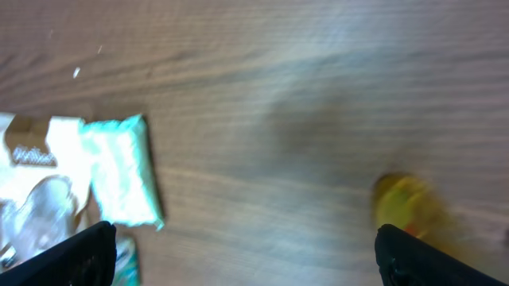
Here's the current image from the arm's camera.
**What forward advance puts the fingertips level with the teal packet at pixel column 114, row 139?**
Around 163 mm to go.

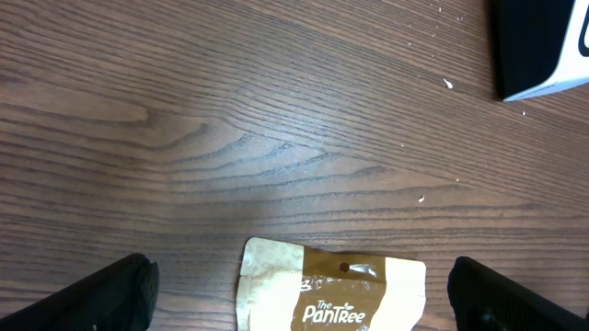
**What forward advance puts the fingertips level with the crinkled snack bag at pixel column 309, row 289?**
Around 85 mm to go.

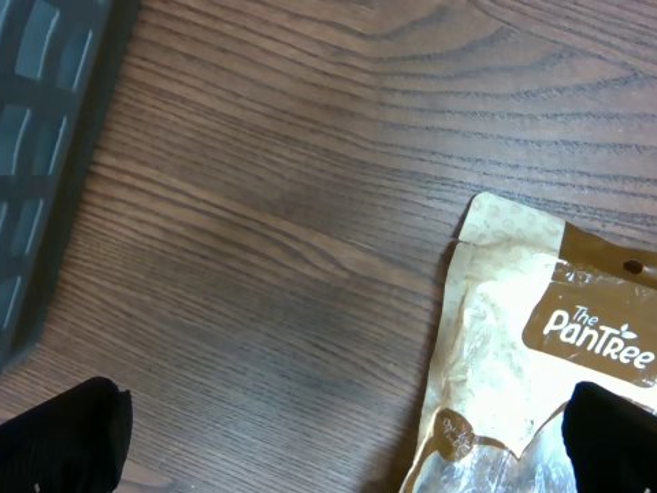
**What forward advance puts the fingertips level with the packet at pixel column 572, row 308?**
Around 97 mm to go.

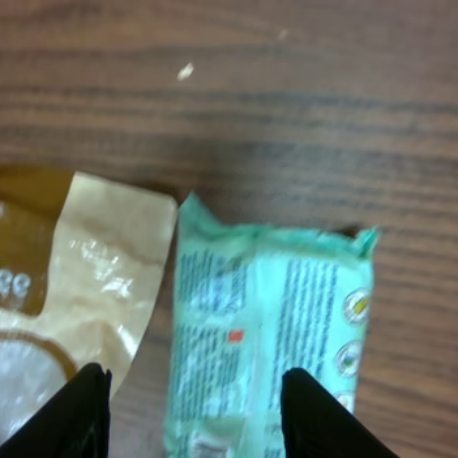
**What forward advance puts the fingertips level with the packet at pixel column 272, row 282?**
Around 61 mm to go.

